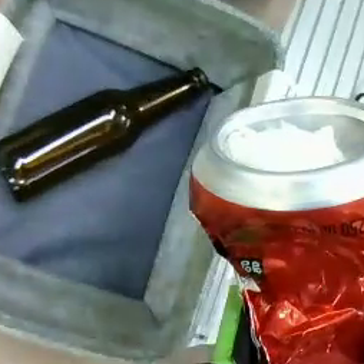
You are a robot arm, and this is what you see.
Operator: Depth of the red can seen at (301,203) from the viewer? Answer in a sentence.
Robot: The camera's distance to the red can seen at (301,203) comes out to 10.9 cm.
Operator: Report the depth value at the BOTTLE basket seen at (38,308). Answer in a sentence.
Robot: Along the camera's viewing axis, the BOTTLE basket seen at (38,308) is 40.6 cm out.
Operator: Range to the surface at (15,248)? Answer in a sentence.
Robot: The surface at (15,248) appears at a camera distance of 43.5 cm.
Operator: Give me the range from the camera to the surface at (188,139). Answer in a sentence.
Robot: The camera sees the surface at (188,139) at a depth of 48.4 cm.
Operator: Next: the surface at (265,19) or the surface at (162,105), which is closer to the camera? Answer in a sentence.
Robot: Of the surface at (265,19) and the surface at (162,105), the one in front from the camera's view is the surface at (162,105).
